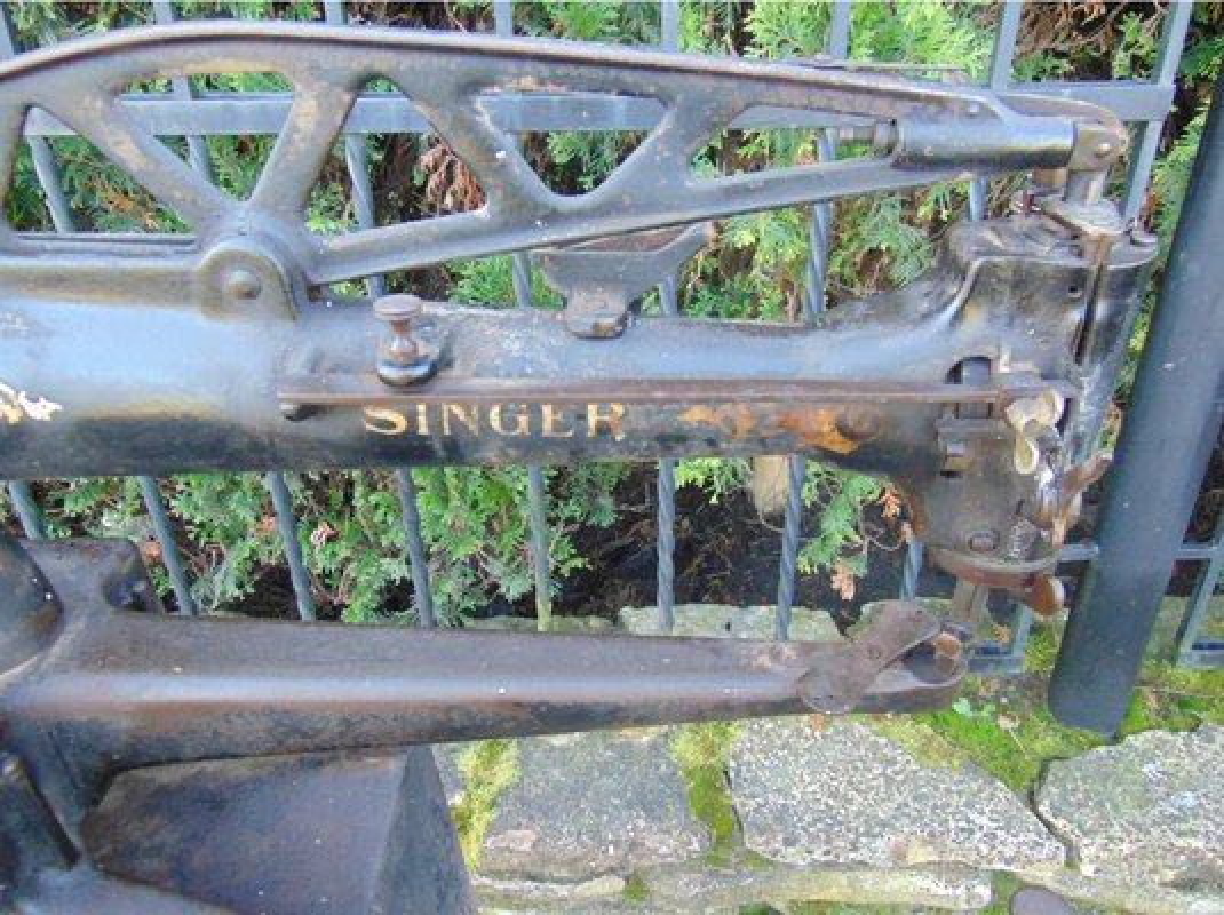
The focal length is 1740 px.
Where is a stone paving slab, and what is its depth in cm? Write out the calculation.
Location: (875, 804)
Endpoints: (730, 772), (1062, 847)
Apparent size = sqrt((1062 - 730)^2 + (847 - 772)^2) = 340 px
True size ≈ 18.8 cm
Depth = focal length * true size / apparent size = 1740 * 18.8 / 340 = 96.2 cm
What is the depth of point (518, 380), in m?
0.681
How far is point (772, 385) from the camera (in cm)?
68.2
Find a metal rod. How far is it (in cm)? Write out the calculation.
Location: (664, 490)
Endpoints: (664, 632), (669, 1)
Apparent size = sqrt((669 - 664)^2 + (632 - 1)^2) = 631 px
True size ≈ 35.7 cm
Depth = focal length * true size / apparent size = 1740 * 35.7 / 631 = 98.4 cm
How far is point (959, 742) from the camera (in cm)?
99.6
